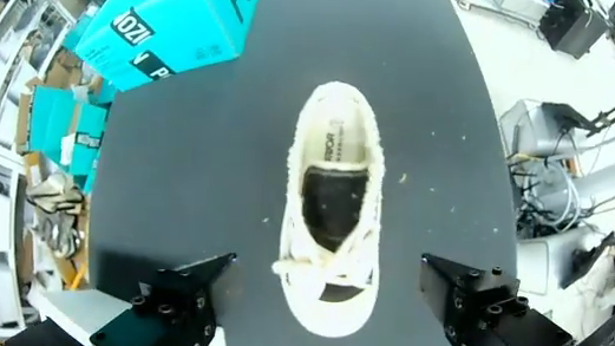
> If the photo is trimmed a little at a time from the bottom, which of the shoebox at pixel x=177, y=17 or the shoe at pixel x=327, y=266 gets cut off first?
A: the shoe
B: the shoebox
A
> After a horizontal flip of the image, would the shoe sit on the left side of the shoebox?
A: no
B: yes
B
> If the photo were cut vertically halfway between the shoebox and the shoe, would the shoebox be on the right or left piece?
A: left
B: right
A
